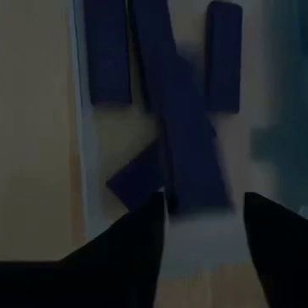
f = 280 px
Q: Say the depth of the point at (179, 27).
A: About 0.197 meters.
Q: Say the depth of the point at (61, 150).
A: About 0.181 meters.
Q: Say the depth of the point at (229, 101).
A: About 0.191 meters.
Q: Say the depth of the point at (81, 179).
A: About 0.182 meters.
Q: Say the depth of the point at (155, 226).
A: About 0.082 meters.
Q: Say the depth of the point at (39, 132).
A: About 0.178 meters.
